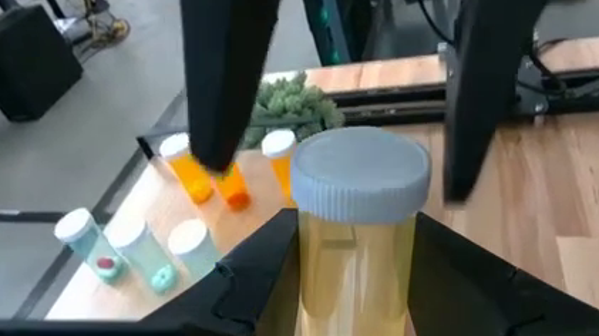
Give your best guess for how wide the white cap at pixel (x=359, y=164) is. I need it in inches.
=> 1.0
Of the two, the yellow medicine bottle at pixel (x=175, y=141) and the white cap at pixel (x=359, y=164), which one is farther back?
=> yellow medicine bottle
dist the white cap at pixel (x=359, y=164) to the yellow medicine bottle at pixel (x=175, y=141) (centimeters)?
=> 32.9
